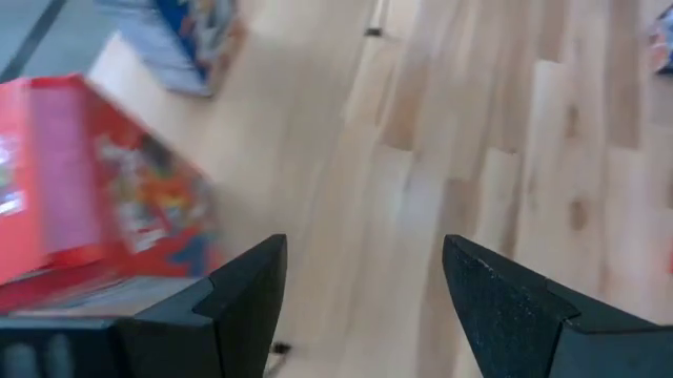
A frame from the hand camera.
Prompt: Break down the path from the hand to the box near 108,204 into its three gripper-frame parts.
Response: Left: 8.6 cm, up: 1.4 cm and forward: 0.6 cm

